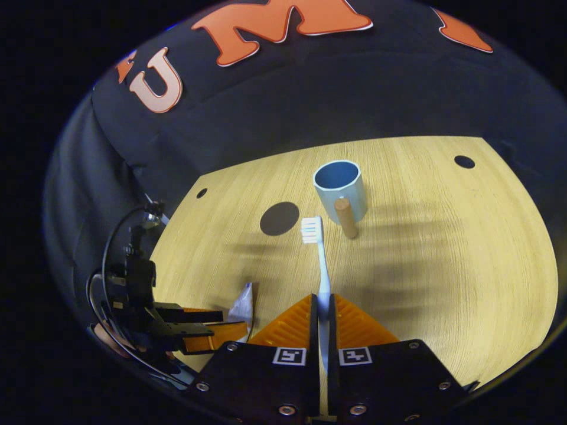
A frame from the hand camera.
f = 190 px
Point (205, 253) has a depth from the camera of 46.1 centimeters.
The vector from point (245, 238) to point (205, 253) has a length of 13.7 centimeters.
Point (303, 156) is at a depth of 55.0 centimeters.
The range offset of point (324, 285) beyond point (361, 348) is 8.1 centimeters.
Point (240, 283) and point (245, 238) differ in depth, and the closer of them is point (240, 283).
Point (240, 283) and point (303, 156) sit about 43.0 centimeters from each other.
